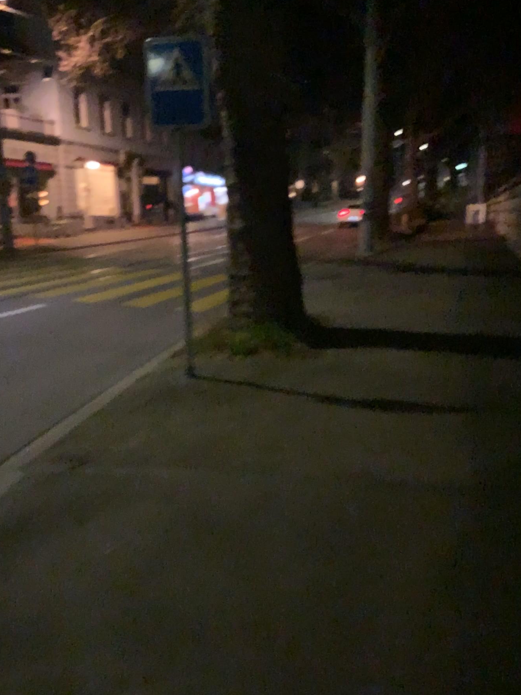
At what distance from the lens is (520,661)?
2.18m

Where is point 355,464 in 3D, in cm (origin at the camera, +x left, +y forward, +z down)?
(-59, 392, 73)

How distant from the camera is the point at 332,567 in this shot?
9.20ft

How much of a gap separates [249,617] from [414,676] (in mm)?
665

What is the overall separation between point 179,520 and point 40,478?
1.14m

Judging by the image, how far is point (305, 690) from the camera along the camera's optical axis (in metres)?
2.10

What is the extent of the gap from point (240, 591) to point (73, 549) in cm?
91

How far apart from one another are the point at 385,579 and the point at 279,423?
2.13m

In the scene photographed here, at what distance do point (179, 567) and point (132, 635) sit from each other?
18.3 inches

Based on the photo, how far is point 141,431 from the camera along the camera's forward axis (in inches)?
184

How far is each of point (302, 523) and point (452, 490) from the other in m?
0.89

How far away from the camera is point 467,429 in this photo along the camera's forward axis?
14.3ft

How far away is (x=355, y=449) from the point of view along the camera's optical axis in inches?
164

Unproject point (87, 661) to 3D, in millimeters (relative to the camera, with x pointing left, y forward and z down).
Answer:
(622, 2292, 1134)

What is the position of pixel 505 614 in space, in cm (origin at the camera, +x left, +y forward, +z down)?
(-94, 243, 103)

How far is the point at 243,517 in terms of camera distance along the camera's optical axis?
3294 mm

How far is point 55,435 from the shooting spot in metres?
4.71

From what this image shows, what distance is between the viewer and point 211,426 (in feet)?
15.5
